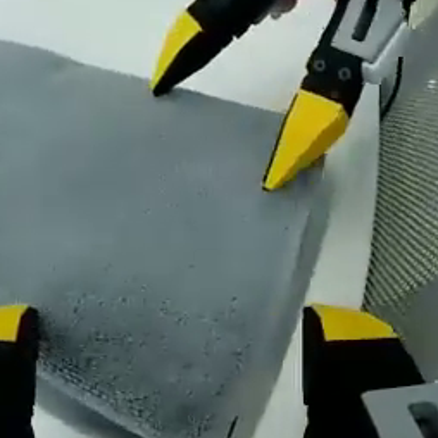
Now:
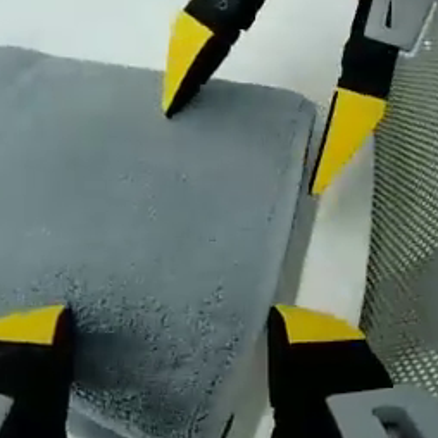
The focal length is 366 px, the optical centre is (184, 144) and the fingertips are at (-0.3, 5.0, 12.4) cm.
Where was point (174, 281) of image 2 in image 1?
[191, 288]
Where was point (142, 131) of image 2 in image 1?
[160, 141]
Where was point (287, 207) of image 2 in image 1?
[298, 227]
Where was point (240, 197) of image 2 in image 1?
[256, 214]
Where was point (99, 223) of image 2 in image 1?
[113, 227]
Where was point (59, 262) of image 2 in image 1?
[73, 262]
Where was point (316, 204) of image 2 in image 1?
[325, 225]
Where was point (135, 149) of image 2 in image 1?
[152, 157]
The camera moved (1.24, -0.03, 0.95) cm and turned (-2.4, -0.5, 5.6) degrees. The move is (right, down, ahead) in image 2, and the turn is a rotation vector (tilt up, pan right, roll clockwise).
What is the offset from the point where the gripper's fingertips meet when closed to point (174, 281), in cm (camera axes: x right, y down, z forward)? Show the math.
Match in image 1: (191, 288)
Lens distortion: small
Without the rotation = (191, 288) rotated by (2.4, 0.5, -5.6) degrees = (207, 269)
Parallax in x = 207 - 174 = 33 px
Pixels from centre = 207 - 184 = 23 px
Depth = (focal length * move right - pixels from centre * move ahead) / parallax = (366 * 1.24 - 23 * 0.95) / 33 = (453.84 - 21.85) / 33 = 431.99 / 33 = 13.1 cm
Right of the camera ~ -0.4 cm
Down from the camera ~ 5.2 cm
Offset = (right, down, depth) - fingertips = (-0.4, 5.2, 13.1) - (-0.3, 5.0, 12.4) = (-0.1, 0.2, 0.7) cm
Between the fingers? maybe
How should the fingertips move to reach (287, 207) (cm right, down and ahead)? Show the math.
Match in image 1: (298, 227)
Lens distortion: too large to triangulate
Depth by eye ~ 14.6 cm
Right of the camera ~ 4.3 cm
Down from the camera ~ 2.6 cm
Offset = (right, down, depth) - fingertips = (4.3, 2.6, 14.6) - (-0.3, 5.0, 12.4) = (4.6, -2.4, 2.2) cm
Between the fingers? no
